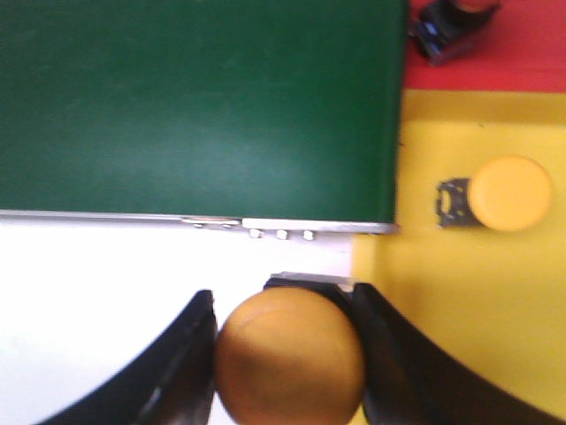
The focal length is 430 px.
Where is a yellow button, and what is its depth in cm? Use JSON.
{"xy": [509, 192], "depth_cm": 20.8}
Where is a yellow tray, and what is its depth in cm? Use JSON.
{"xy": [482, 289], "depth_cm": 27.6}
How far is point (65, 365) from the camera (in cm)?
29.7
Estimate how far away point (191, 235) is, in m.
0.299
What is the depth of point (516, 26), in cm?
29.4
